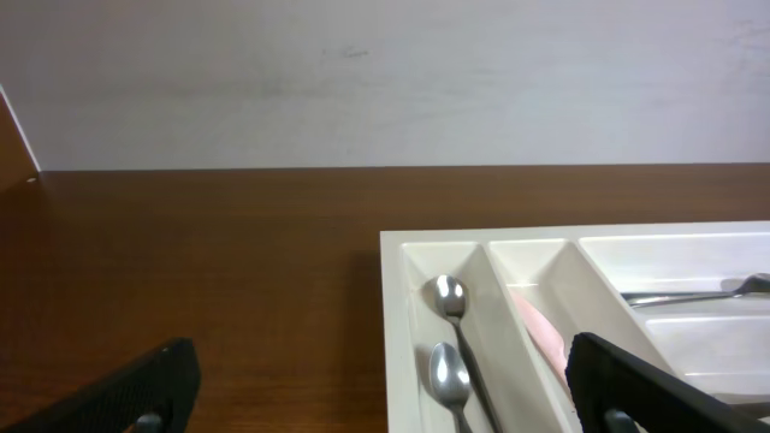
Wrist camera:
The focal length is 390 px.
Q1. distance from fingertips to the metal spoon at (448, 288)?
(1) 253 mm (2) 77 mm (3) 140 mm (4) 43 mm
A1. 1

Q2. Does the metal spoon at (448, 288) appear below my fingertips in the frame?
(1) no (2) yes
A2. 1

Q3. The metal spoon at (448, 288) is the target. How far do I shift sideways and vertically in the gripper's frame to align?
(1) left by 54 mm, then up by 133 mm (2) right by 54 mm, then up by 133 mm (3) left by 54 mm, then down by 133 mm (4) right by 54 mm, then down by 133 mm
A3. 4

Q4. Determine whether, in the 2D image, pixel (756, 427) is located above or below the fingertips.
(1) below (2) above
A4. 1

